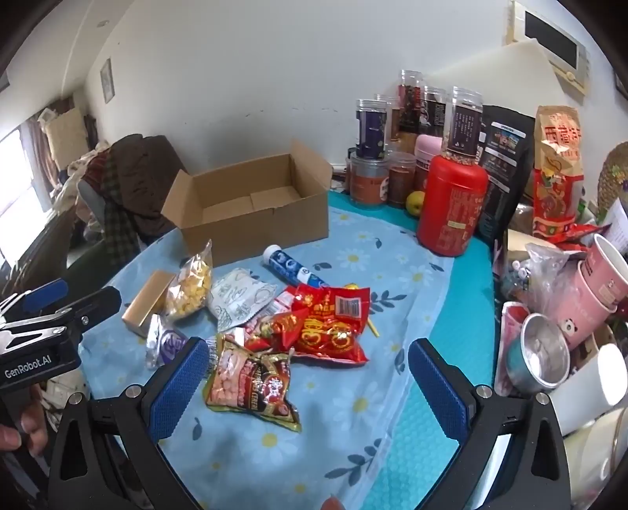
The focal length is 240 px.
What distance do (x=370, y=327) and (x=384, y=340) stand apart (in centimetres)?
2.4

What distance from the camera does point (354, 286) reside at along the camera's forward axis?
302 millimetres

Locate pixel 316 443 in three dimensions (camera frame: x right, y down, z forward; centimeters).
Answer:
(0.7, 15.9, 17.7)

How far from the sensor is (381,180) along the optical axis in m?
0.440

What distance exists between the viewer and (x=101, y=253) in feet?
2.345

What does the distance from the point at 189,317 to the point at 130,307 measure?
92 millimetres

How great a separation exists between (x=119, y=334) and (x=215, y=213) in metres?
0.330

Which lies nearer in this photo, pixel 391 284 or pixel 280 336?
pixel 280 336

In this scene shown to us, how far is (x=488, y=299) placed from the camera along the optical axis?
274 mm

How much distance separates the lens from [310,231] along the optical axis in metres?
0.390

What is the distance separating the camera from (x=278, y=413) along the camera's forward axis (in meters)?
0.182

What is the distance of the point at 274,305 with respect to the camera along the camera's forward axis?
294 millimetres

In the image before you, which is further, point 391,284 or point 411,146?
point 411,146

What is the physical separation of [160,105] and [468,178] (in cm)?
139.2

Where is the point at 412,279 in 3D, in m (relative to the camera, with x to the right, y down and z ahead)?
(0.145, 0.017, 0.319)

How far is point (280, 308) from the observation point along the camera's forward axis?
0.958 ft

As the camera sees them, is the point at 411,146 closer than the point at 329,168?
No

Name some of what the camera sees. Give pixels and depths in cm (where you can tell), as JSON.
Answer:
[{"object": "red canister", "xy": [451, 204], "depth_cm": 30.0}, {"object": "silver-purple packet", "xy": [165, 345], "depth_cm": 22.0}, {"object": "blue tube", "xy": [293, 267], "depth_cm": 32.1}, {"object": "apple", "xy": [416, 202], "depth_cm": 43.0}, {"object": "peanut packet", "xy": [251, 385], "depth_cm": 19.1}, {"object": "metal bowl", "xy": [544, 357]}]
